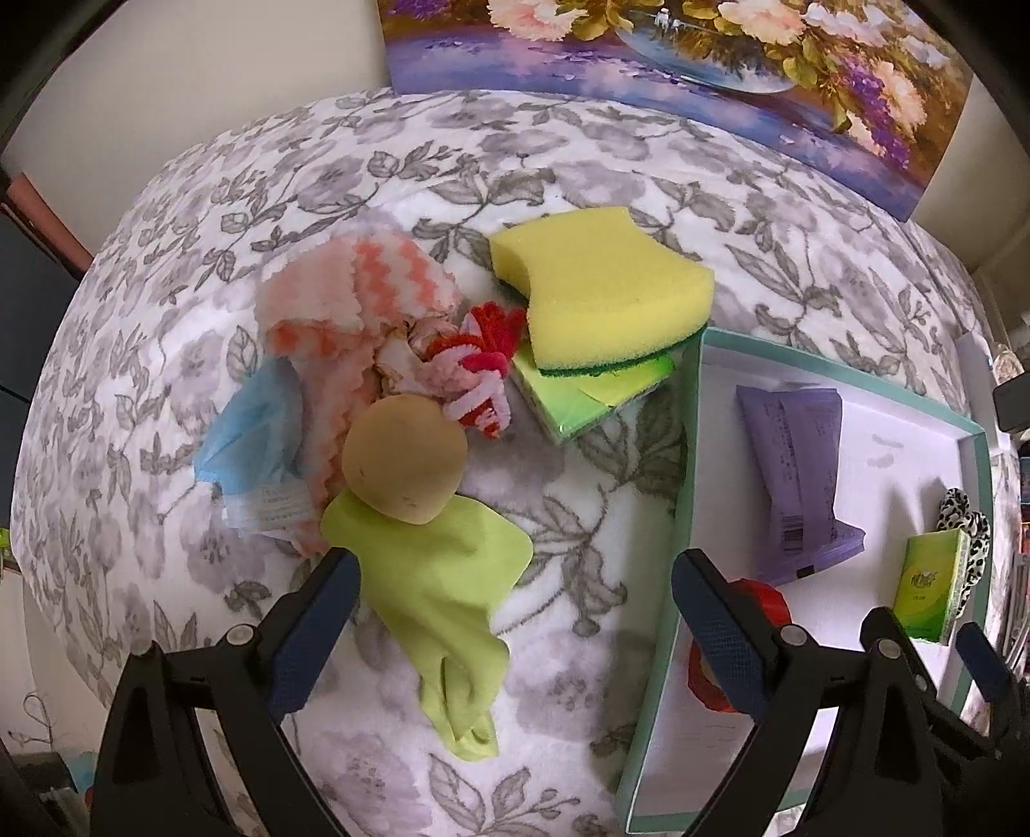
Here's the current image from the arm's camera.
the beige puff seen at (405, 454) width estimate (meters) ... 0.049
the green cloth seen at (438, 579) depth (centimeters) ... 14.9
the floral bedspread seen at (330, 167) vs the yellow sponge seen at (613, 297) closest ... yellow sponge
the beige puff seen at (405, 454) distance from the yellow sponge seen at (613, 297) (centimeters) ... 9.5
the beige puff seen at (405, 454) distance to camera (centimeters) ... 14.5
